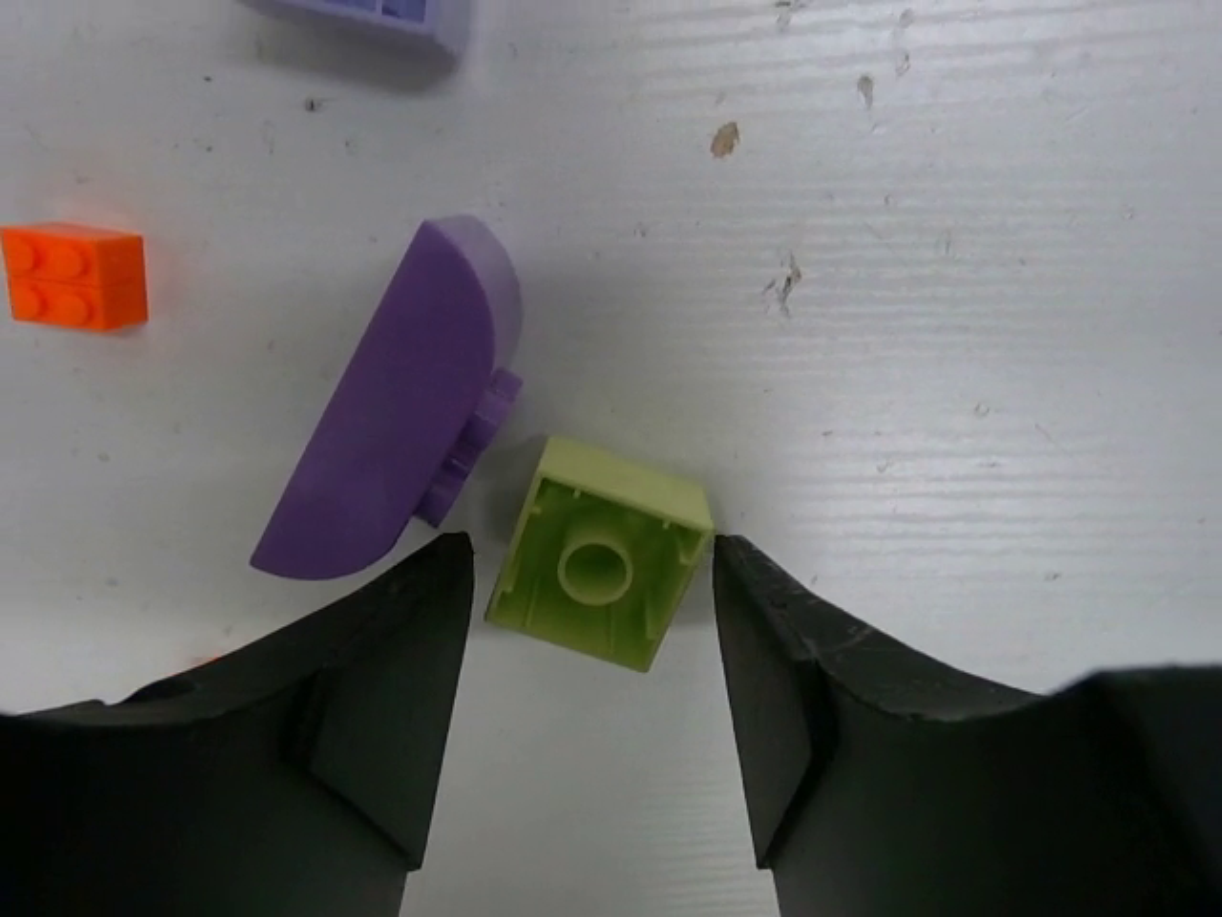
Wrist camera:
If someone pokes the right side of the orange brick at 62,253 from the camera's perspective, does it slide farther or closer with respect to the lime green brick at 613,535?
=> Farther
If the arm swaps the places of the lime green brick at 613,535 and the purple curved lego at 426,392, which way does the purple curved lego at 426,392 travel in the image, left or right?
=> Right
Would a person facing the camera need to reach to their left to get the purple curved lego at 426,392?
=> No
Swinging the camera left or right: which one points it more away from the orange brick at 62,253?
=> Right
